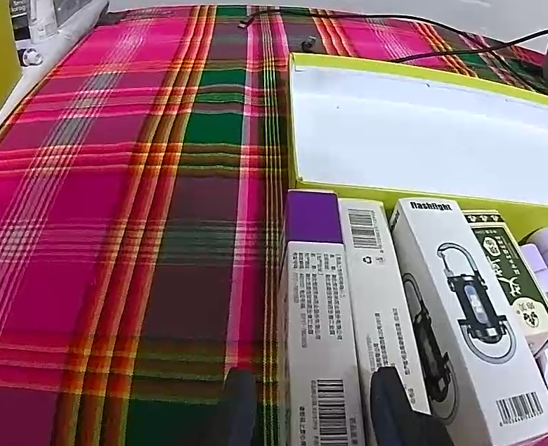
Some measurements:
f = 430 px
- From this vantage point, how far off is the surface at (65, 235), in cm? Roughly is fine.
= 21
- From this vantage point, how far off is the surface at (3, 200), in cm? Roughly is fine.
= 23
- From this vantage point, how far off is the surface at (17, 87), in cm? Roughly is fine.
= 34
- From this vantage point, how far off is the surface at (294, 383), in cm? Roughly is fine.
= 12
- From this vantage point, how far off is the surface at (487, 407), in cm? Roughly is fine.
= 11
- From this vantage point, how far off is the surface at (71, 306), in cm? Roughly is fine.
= 18
